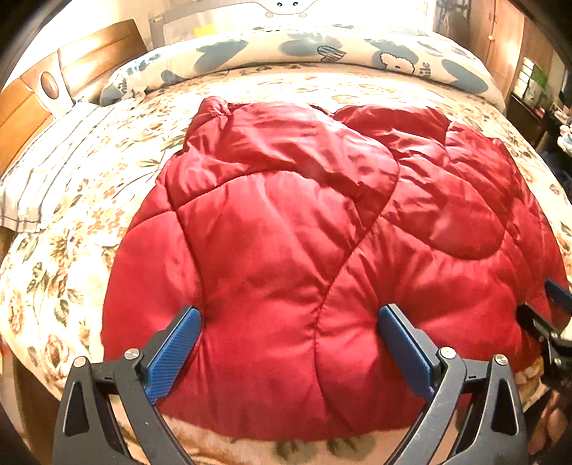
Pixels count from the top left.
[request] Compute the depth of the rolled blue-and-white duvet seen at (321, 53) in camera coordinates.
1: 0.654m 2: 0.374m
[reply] 1
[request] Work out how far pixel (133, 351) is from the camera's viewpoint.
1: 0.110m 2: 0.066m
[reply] 2
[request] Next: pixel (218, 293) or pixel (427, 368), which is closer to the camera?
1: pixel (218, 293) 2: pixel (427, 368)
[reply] 2
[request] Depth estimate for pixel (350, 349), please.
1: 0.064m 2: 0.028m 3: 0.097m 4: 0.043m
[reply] 3
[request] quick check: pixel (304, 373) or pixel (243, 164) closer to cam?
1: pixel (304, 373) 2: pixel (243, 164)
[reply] 1
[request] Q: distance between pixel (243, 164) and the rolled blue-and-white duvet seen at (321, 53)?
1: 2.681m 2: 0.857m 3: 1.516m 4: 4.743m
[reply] 2
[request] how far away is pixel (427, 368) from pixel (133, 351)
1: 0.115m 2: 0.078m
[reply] 1
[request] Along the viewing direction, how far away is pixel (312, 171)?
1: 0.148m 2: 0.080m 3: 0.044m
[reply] 1
